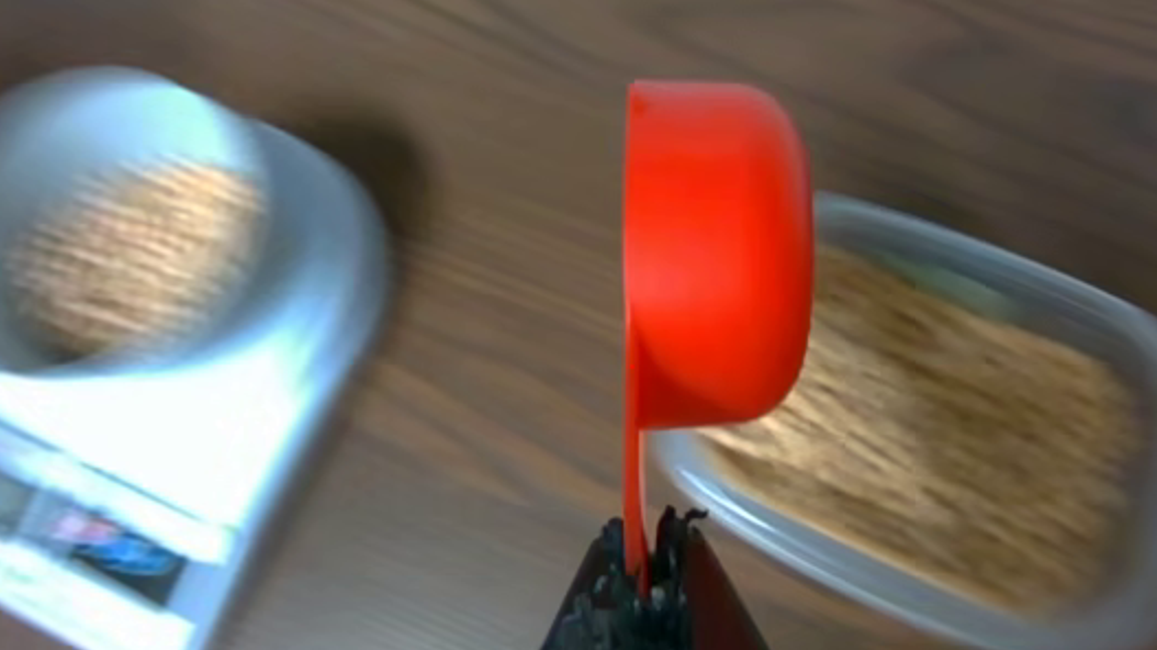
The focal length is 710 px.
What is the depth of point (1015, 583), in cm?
22.8
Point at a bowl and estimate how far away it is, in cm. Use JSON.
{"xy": [1114, 624], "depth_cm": 20.3}
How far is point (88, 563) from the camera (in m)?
0.28
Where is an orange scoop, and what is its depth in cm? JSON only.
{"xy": [719, 227], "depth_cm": 10.3}
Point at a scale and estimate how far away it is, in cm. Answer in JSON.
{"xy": [115, 471], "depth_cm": 28.6}
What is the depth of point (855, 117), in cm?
34.1
